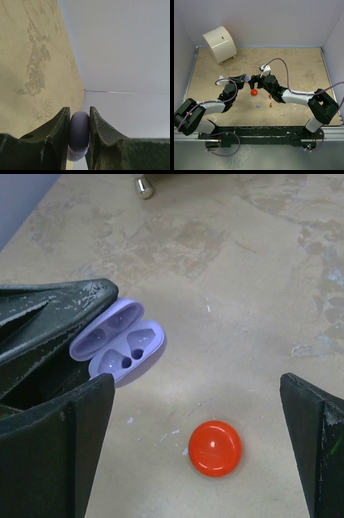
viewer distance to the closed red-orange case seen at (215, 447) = 24.5 cm
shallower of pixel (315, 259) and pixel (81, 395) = pixel (81, 395)
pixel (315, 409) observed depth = 10.0 cm
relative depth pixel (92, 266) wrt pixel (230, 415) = 15.6 cm
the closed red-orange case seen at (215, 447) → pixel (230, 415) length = 3.8 cm
